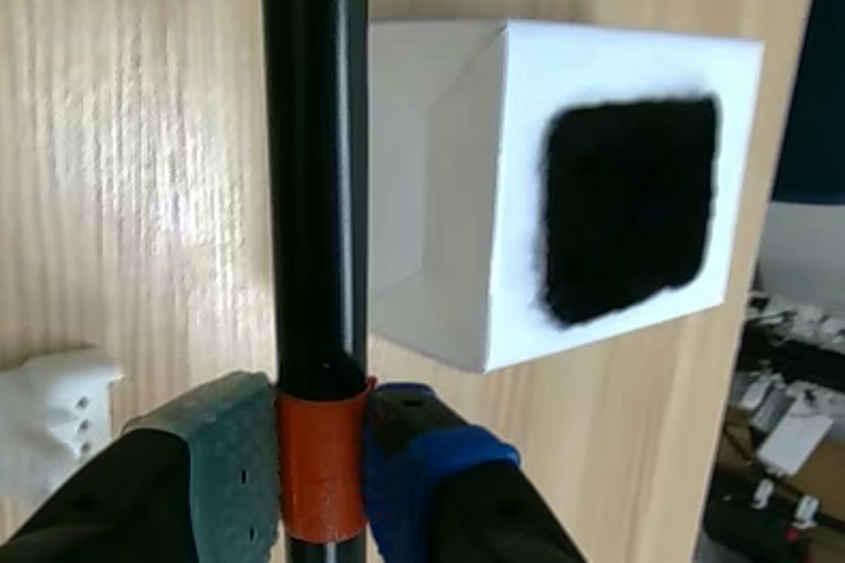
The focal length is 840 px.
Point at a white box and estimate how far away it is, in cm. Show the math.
Pixel: (465, 93)
Opposite edges: (565, 24), (565, 347)
Apparent size = 347 - 24 = 323 px
True size ≈ 11.0 cm
Depth = focal length * true size / apparent size = 840 * 11.0 / 323 = 28.6 cm
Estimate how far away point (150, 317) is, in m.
0.290
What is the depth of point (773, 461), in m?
1.942
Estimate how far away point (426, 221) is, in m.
0.294
